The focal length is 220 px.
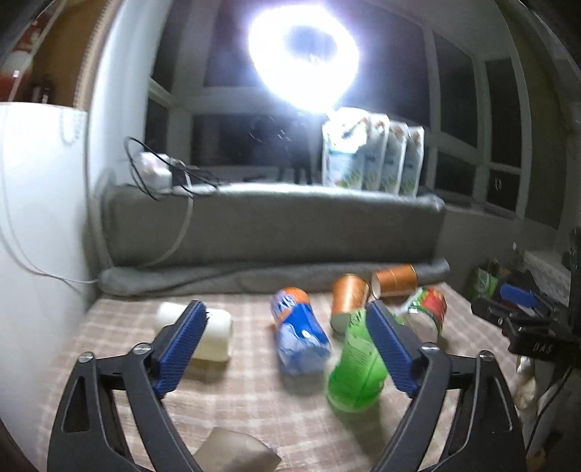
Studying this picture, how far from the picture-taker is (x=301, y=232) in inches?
17.34

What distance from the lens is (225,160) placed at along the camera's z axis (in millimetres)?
1092

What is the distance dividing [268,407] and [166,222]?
35.4 cm

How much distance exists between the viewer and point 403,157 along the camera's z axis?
0.53m

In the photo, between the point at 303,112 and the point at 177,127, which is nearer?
the point at 303,112

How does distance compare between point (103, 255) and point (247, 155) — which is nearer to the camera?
point (103, 255)

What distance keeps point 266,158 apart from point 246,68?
0.52m

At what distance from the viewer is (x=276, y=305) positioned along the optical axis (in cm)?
32.0

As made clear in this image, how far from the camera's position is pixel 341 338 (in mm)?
320

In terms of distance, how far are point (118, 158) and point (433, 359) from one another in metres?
0.68

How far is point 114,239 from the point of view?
36.4cm

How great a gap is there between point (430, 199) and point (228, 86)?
1039mm

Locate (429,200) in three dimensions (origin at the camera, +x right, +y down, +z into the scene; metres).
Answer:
(0.367, -0.105, 0.487)

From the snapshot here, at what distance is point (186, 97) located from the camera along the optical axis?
34.25 inches

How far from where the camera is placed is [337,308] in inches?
12.79

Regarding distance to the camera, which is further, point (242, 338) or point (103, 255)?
point (103, 255)

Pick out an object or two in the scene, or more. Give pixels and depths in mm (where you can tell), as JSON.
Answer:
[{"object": "white wall", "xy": [36, 254]}, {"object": "blue-and-orange cup", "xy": [299, 337], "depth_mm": 243}, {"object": "white cup", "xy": [210, 337], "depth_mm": 239}]

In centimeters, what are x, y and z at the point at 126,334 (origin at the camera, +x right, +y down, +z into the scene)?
(-25.3, 14.6, 26.4)
